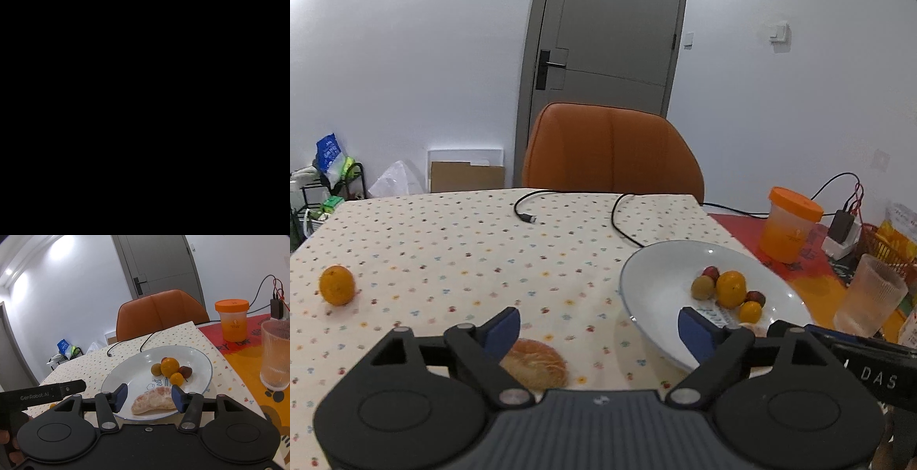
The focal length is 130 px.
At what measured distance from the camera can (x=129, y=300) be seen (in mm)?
1594

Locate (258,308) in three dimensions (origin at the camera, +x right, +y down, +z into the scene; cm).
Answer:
(69.2, -28.9, 61.1)

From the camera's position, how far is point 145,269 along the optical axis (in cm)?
141.6

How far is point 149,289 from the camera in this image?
1.53 metres

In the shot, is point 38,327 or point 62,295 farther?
point 38,327

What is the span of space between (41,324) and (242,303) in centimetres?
251.8

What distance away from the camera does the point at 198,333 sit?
0.42 metres

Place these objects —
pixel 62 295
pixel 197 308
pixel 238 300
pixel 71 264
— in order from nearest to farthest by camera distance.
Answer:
1. pixel 238 300
2. pixel 197 308
3. pixel 71 264
4. pixel 62 295

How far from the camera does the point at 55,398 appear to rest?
0.13 m

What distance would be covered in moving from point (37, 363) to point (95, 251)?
2.29m

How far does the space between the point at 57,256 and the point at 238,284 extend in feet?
7.46

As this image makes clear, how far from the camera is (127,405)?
0.23 m

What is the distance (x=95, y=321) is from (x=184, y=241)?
1605 mm

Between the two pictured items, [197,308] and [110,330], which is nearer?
[197,308]

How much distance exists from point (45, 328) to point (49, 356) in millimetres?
544

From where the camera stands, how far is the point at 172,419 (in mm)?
184

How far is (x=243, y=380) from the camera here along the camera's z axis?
7.84 inches

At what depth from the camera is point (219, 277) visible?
96.9 cm

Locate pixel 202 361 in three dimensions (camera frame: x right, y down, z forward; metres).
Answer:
(0.098, 0.012, 0.238)

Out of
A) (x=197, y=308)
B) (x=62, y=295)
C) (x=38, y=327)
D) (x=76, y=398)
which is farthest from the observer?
(x=38, y=327)

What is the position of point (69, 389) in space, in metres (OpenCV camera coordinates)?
(-0.106, 0.046, 0.155)

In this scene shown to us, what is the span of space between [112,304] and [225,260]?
1.38m

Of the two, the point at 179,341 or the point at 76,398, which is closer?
the point at 76,398
